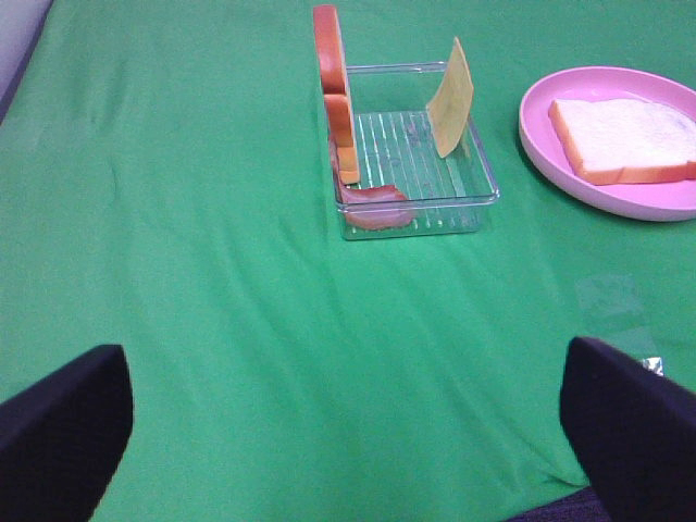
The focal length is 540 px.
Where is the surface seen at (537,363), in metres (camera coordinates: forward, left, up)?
(0.390, -0.138, -0.091)

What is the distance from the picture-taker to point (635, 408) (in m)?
0.095

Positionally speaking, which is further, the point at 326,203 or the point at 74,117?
the point at 74,117

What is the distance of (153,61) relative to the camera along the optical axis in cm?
62.6

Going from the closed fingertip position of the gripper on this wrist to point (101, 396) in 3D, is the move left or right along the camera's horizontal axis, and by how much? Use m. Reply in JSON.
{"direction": "left", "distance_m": 0.048}

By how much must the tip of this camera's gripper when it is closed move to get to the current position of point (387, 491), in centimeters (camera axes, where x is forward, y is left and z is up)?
(21.3, -2.6, -12.5)

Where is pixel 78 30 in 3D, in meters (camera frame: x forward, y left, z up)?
(0.664, 0.327, 0.253)

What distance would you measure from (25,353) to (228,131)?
27.4 centimetres

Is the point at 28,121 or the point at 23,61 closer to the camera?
the point at 28,121

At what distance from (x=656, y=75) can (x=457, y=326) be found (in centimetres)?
37.4

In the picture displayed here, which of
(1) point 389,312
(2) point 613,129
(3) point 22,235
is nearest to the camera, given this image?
(1) point 389,312

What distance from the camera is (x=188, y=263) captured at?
17.39 inches

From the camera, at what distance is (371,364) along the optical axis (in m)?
0.386

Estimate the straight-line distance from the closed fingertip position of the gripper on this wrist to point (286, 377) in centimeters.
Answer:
27.1

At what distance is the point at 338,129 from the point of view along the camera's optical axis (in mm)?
446

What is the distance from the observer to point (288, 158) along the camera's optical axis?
0.525 metres

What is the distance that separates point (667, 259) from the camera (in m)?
0.453

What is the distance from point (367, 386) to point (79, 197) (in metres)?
0.311

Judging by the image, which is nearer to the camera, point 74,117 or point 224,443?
point 224,443

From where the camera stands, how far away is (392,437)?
354 millimetres

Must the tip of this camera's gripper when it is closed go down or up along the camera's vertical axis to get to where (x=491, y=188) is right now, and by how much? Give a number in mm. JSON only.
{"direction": "up", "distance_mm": 71}

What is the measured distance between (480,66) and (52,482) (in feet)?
2.052

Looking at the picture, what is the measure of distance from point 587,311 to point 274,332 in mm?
242

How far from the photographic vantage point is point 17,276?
0.431m

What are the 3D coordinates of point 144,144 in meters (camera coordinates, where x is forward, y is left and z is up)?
(0.534, 0.200, 0.092)

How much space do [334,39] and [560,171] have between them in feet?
0.745

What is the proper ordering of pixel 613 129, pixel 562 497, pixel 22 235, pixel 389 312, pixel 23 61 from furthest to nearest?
1. pixel 23 61
2. pixel 613 129
3. pixel 22 235
4. pixel 389 312
5. pixel 562 497
